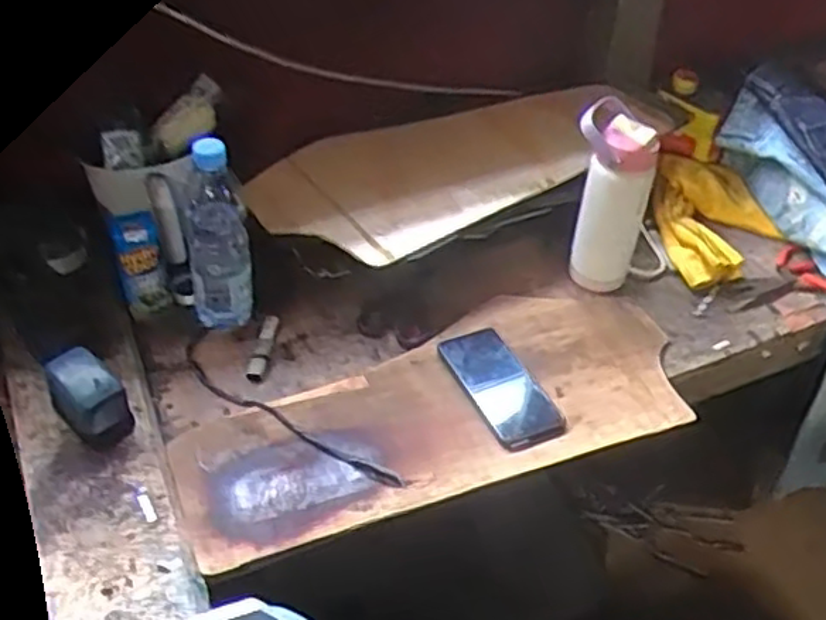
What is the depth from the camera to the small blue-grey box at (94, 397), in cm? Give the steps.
Edges: (54, 357), (122, 438)
Physical size parallel to the image plane ≈ 10.6 cm
Size in pixels = sqrt((122 - 54)^2 + (438 - 357)^2) = 106 px
Focal length ≈ 840 px
Distance from the camera = focal length * physical size / size in pixels = 840 * 10.6 / 106 = 84.0 cm
